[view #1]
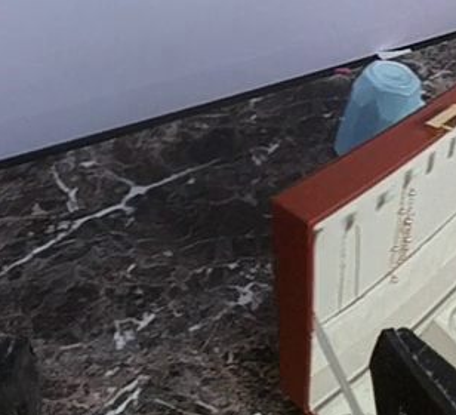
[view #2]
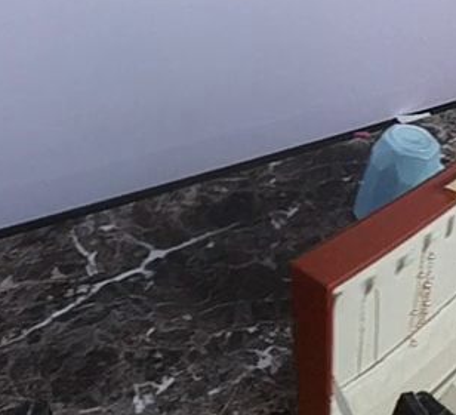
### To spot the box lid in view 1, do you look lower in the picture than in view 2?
No

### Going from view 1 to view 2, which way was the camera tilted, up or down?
Up

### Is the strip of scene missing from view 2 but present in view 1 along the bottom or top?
Bottom

